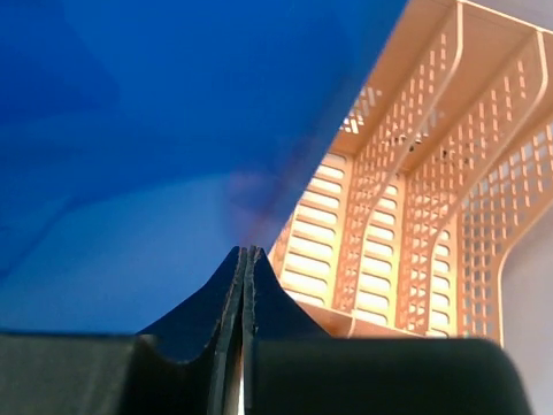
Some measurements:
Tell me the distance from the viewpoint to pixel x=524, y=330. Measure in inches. Looks like 20in.
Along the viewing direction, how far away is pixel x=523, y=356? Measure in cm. 50cm, roughly.
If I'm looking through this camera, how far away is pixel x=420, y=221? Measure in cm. Around 56cm.
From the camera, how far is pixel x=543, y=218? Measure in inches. The camera is 21in from pixel x=543, y=218.
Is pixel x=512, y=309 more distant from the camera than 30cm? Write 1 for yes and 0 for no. 1
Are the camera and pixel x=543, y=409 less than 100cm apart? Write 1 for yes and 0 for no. 1
